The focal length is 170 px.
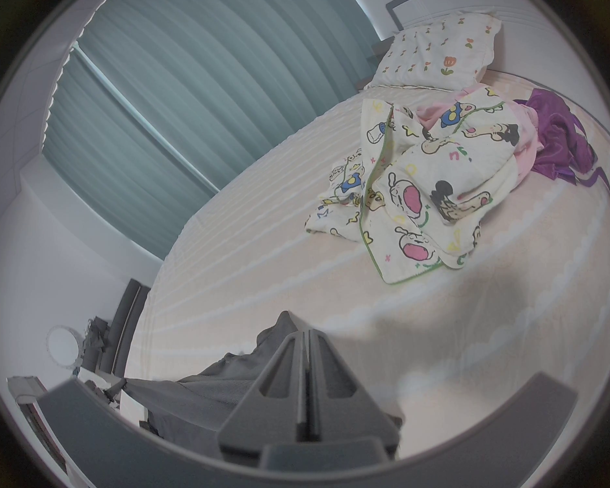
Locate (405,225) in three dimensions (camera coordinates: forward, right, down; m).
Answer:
(0.167, 0.109, -0.020)

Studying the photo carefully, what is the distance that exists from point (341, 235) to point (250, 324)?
18.8cm

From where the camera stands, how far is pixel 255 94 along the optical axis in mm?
928

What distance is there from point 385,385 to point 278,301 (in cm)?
16.8

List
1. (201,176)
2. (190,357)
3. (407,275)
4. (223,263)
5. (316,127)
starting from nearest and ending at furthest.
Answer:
(407,275)
(190,357)
(223,263)
(316,127)
(201,176)

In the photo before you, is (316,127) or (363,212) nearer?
(363,212)

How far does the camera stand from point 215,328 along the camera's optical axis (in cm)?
27.2

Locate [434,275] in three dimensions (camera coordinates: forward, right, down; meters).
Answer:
(0.141, 0.129, 0.031)

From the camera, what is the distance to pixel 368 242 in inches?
7.41

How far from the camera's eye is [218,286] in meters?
0.349

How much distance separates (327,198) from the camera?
26.6cm

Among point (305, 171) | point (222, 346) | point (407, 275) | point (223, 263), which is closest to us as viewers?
point (407, 275)

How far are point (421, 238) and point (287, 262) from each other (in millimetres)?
193

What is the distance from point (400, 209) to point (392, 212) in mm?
10

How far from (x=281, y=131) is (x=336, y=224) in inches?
50.71

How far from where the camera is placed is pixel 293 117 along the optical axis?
3.593 ft

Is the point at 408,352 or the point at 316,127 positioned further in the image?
the point at 316,127

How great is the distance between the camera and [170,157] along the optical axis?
3.659 feet

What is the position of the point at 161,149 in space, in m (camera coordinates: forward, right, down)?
(1.042, -1.230, -0.812)

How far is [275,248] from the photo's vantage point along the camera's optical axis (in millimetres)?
310

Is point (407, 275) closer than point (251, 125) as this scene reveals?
Yes

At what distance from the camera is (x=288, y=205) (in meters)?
0.379

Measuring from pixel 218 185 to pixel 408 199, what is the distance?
1.617 meters
